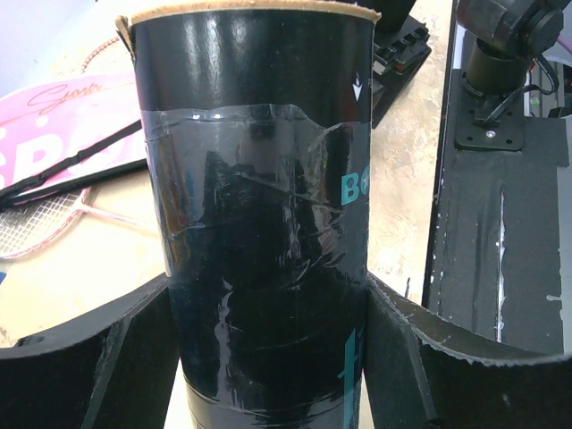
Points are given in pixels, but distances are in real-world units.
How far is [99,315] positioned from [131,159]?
0.412 m

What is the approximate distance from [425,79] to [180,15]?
1.521 feet

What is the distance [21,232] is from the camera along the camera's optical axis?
18.47 inches

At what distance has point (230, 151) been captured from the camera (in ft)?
0.255

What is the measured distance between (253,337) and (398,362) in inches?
1.49

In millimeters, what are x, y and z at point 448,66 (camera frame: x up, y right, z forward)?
(203, 210, 464)

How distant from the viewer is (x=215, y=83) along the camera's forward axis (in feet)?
0.242

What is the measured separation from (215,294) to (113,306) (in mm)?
32

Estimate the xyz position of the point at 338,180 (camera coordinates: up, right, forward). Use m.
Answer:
(0.009, 0.012, 0.088)

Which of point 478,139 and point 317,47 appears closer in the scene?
point 317,47

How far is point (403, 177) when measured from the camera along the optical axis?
0.404 metres

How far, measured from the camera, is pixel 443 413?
2.50 inches

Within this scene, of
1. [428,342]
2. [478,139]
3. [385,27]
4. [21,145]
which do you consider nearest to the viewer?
[428,342]

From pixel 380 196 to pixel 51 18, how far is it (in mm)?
718

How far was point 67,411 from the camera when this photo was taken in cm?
6.5

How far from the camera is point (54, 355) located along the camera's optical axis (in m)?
0.061

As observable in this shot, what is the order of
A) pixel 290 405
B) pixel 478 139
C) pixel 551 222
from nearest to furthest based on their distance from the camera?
1. pixel 290 405
2. pixel 551 222
3. pixel 478 139

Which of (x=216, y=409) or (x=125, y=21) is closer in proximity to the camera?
(x=125, y=21)

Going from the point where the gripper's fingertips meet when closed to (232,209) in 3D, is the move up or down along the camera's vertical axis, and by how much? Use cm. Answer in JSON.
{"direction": "up", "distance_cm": 2.6}

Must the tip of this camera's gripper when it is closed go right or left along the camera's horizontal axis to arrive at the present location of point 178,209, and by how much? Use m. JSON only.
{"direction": "left", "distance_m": 0.020}

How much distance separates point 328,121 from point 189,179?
3.5 centimetres

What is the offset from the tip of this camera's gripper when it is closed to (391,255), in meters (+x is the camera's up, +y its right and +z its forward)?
(-0.015, 0.113, 0.219)

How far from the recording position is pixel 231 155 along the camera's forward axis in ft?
0.256

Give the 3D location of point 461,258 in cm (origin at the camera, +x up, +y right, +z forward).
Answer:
(-4.1, 17.0, 34.6)

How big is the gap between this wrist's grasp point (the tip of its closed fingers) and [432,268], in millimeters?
253

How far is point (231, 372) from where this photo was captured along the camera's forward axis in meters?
0.096

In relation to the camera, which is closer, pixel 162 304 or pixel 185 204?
pixel 185 204
